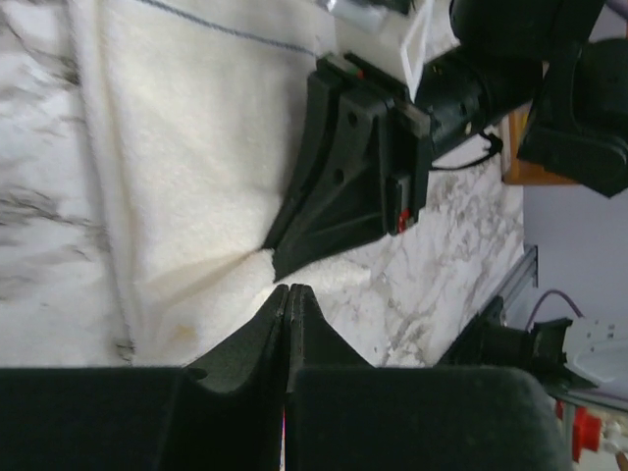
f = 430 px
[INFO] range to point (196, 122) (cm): 22.9
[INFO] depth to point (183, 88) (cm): 22.5
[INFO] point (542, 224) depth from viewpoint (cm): 81.0
